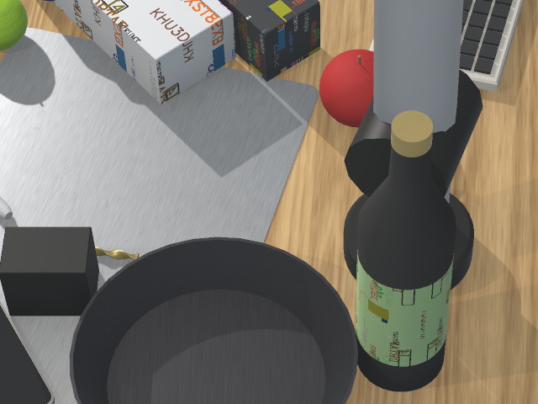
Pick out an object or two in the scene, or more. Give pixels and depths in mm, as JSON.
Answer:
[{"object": "bottle", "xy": [404, 266], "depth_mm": 1310}]

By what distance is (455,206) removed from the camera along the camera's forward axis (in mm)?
1528

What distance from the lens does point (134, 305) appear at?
4.905 feet

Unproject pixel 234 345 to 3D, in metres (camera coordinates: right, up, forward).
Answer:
(-0.029, -0.123, 1.481)

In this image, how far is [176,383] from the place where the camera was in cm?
145.9

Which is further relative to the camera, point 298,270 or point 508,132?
point 508,132

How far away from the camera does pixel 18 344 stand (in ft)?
4.865

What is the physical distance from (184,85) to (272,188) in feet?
0.491

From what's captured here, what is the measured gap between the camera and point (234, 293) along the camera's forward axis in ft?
4.968

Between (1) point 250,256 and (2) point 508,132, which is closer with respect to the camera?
(1) point 250,256

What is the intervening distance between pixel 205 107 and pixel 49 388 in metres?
0.342

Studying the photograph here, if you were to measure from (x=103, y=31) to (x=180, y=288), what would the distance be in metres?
0.303

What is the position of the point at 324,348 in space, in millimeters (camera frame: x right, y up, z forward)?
(48, -125, 1469)

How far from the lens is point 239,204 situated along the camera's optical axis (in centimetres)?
158.0

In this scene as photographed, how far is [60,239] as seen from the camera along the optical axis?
147.9 cm

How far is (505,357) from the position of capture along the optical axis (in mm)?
1471

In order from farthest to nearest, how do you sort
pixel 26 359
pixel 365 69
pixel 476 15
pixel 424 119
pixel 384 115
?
pixel 476 15, pixel 365 69, pixel 26 359, pixel 384 115, pixel 424 119

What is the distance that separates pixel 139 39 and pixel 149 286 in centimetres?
25.8
